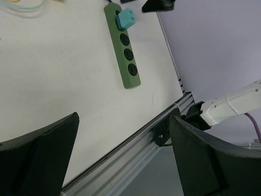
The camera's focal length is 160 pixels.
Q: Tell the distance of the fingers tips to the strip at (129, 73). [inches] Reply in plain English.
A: Straight-line range from the fingertips to the strip at (129, 73): 12.2 in.
